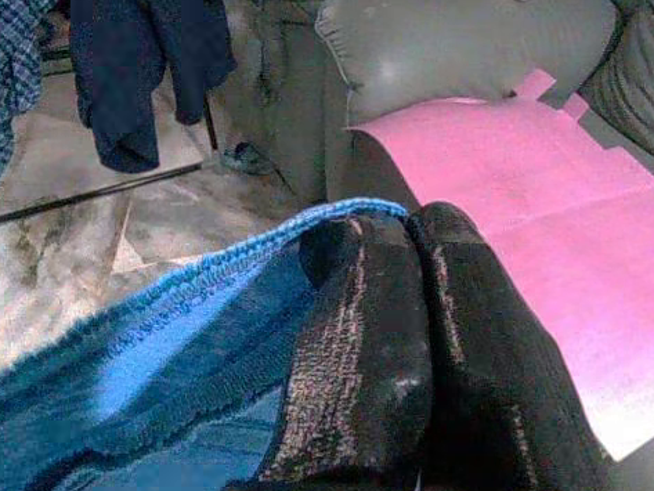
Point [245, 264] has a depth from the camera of 102mm.
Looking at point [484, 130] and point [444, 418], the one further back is point [484, 130].
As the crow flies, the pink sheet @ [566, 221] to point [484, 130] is 192mm.
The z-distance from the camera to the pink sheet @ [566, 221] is 735mm.
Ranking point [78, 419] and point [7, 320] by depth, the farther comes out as point [7, 320].
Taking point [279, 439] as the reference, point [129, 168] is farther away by 715mm.
